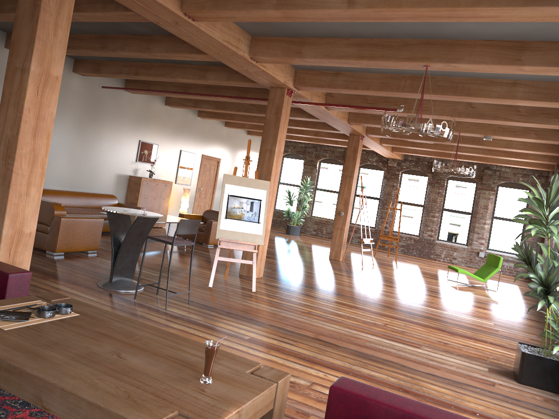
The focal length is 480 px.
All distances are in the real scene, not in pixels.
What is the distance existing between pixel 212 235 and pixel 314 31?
5.85m

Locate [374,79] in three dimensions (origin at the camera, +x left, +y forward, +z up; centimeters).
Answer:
(-140, 710, 158)

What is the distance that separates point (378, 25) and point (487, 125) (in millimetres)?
4879

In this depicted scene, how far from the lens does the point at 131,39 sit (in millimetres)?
7213

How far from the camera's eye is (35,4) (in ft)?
12.3

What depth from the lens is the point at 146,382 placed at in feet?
6.87

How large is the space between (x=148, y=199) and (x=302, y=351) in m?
8.12

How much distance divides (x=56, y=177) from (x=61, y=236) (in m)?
3.29

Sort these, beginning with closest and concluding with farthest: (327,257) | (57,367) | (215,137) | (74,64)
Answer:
(57,367)
(74,64)
(327,257)
(215,137)

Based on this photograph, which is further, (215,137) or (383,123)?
(215,137)

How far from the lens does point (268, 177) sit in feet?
25.3

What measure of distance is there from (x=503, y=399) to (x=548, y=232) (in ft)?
5.40

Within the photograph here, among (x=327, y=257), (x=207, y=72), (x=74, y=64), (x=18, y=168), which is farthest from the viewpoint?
(x=327, y=257)

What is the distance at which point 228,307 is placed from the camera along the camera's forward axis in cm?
567

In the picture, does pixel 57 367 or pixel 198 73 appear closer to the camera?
pixel 57 367

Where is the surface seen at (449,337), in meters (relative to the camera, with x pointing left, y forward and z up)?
(-2.11, 6.00, -1.87)

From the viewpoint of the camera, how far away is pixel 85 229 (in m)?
7.36

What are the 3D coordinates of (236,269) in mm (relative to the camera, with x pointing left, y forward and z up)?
(743, 8279, -1406)

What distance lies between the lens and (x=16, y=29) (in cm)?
383

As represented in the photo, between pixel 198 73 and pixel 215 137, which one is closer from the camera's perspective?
pixel 198 73

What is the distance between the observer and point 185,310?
5287 millimetres

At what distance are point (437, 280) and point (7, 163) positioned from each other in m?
9.61

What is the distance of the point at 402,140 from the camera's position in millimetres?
12713
